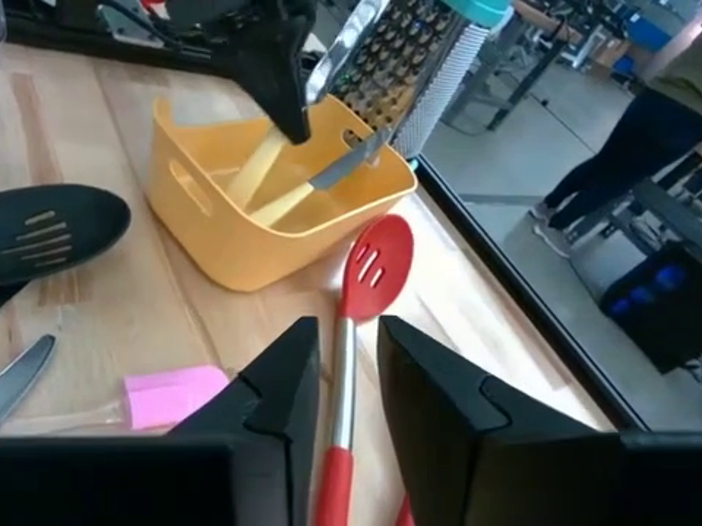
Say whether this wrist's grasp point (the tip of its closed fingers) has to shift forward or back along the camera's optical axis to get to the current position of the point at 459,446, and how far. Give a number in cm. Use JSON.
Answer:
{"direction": "back", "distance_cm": 4.2}

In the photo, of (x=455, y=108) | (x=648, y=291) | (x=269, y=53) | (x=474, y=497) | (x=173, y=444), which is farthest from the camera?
(x=455, y=108)

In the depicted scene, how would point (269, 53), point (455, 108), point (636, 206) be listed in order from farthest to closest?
point (455, 108) > point (636, 206) > point (269, 53)

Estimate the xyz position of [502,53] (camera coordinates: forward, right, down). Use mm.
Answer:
(3270, 1009, -1411)

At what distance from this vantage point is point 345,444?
28.0cm

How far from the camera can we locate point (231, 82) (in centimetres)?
53.5

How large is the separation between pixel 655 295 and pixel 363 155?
2.461m

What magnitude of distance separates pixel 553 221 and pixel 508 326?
8.360 ft

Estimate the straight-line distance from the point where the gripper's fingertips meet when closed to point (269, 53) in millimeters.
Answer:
221

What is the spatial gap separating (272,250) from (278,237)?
0.015 m

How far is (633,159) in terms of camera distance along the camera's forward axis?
229.3cm

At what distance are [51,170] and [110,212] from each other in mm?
80

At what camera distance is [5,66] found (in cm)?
36.8

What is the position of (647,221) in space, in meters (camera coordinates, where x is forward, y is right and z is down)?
(2.762, 1.639, -0.232)

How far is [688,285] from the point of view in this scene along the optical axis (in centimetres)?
228.4

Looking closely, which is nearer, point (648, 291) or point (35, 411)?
point (35, 411)

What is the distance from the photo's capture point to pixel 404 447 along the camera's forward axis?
9.0 centimetres

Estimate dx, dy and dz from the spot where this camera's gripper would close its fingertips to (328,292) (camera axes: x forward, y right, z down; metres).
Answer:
(0.275, -0.021, 0.006)

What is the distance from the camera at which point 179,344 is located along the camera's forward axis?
0.936 ft

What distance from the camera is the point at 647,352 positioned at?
7.998 feet

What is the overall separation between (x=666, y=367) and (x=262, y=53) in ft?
8.865

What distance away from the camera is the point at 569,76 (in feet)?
16.110

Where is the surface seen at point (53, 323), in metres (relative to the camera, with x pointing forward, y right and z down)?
(0.253, -0.167, 0.034)

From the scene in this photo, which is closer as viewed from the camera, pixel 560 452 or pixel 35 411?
pixel 560 452

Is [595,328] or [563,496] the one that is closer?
[563,496]

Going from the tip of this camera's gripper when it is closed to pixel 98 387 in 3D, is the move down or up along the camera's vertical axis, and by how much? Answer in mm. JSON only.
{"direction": "down", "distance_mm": 48}

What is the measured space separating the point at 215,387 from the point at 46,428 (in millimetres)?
88
